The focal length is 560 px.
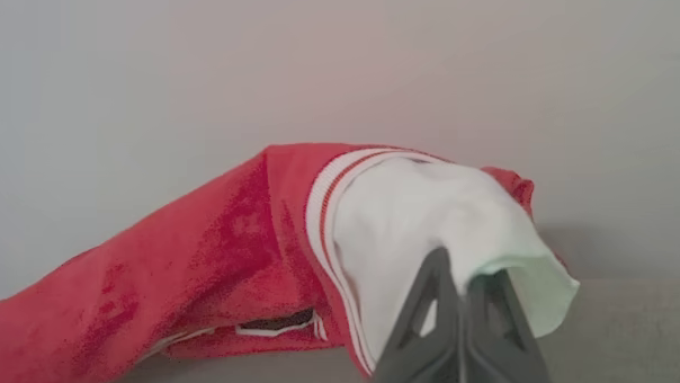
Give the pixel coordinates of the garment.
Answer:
(187, 292)

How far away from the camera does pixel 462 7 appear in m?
0.313

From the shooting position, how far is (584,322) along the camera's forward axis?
20.4 centimetres

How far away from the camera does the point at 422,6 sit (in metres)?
0.323

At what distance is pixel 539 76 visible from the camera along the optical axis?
314 mm

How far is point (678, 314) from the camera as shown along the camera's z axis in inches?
7.19

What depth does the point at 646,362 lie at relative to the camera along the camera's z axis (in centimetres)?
17.5
